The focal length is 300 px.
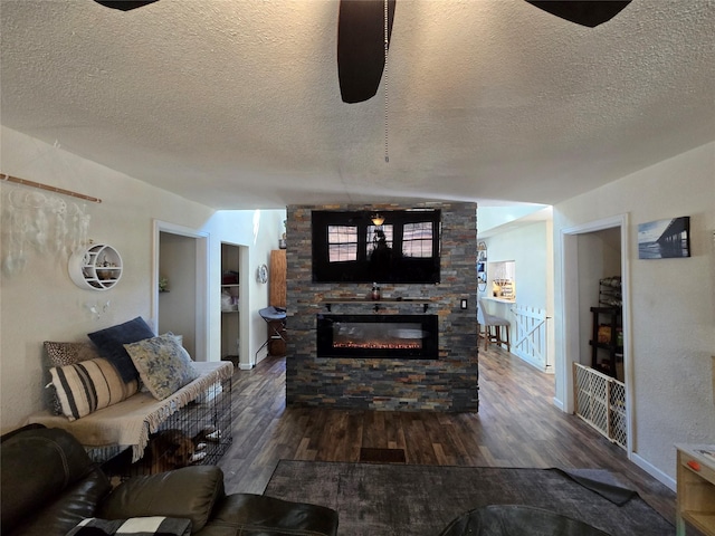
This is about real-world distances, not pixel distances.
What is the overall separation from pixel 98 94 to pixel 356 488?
2.70 metres

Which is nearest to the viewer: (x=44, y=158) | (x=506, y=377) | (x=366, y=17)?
(x=366, y=17)

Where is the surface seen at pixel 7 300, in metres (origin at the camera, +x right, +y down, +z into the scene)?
(-1.90, 0.18, 1.63)

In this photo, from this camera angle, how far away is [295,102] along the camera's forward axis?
1385 mm

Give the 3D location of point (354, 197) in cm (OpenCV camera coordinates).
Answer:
(-3, -74, 312)

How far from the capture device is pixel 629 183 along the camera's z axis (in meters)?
2.42

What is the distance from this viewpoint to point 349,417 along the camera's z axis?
320 centimetres

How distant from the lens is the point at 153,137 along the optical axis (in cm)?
175

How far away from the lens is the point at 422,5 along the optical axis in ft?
2.99

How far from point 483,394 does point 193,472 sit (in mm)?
3395

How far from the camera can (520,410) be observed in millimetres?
3311

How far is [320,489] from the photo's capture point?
81.7 inches

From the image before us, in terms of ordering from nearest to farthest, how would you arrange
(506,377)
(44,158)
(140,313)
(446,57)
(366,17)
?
(366,17) → (446,57) → (44,158) → (140,313) → (506,377)

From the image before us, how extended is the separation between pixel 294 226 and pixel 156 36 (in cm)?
250

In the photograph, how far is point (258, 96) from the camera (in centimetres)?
134

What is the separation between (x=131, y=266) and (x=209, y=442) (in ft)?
5.38

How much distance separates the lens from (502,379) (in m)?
4.31

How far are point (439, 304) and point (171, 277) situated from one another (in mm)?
3287

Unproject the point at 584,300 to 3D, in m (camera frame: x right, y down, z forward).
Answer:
(2.47, 0.36, 3.26)

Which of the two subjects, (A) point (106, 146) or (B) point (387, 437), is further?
(B) point (387, 437)

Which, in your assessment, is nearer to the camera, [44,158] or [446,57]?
[446,57]

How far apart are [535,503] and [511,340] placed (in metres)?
4.30
